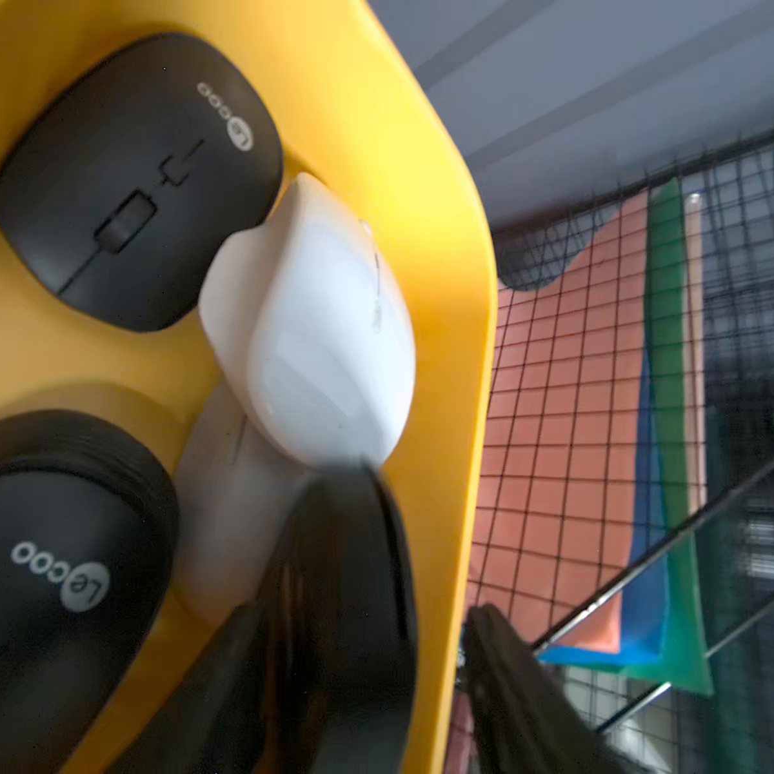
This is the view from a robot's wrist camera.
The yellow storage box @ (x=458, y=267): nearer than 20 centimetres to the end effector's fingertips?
yes
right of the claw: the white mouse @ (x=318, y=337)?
no
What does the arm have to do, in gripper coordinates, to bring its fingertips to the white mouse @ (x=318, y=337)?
1.3 centimetres to the left; 5.0 centimetres up; 3.4 centimetres forward
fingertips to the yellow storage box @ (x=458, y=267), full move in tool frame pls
3.6 centimetres to the right; 4.5 centimetres up; 12.1 centimetres forward
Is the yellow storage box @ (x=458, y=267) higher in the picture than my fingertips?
yes
